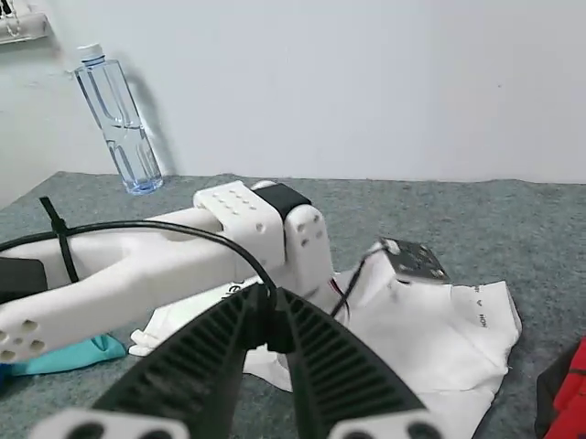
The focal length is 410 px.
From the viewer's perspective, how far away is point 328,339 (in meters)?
0.10

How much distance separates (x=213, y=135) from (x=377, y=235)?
32.9 centimetres

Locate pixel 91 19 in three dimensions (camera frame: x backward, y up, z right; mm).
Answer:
(-616, 299, -315)

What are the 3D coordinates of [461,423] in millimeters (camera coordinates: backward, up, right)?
(-299, -148, 116)

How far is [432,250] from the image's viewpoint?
463mm

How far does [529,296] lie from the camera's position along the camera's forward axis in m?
0.39

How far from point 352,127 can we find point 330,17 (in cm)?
14.6

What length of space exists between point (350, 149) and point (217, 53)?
0.23 m

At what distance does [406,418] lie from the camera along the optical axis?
0.07 meters

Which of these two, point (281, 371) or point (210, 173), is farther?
point (210, 173)

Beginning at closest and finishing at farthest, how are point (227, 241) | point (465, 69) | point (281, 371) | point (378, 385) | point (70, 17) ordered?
point (378, 385) → point (227, 241) → point (281, 371) → point (465, 69) → point (70, 17)

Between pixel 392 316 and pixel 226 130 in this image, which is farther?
pixel 226 130

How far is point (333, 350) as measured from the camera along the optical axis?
10.0cm

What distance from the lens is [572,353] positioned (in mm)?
324

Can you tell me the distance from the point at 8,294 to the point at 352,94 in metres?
0.49

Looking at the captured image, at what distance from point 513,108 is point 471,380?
0.35 metres

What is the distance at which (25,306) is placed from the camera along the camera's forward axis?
0.16 meters

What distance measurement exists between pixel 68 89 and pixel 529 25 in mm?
694

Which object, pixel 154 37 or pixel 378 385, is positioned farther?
pixel 154 37

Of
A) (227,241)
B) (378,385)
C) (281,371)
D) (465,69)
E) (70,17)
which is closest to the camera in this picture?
(378,385)

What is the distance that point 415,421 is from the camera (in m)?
0.07

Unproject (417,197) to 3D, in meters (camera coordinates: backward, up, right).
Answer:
(-0.562, 0.031, 0.157)

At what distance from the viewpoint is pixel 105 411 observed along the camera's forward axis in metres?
0.07
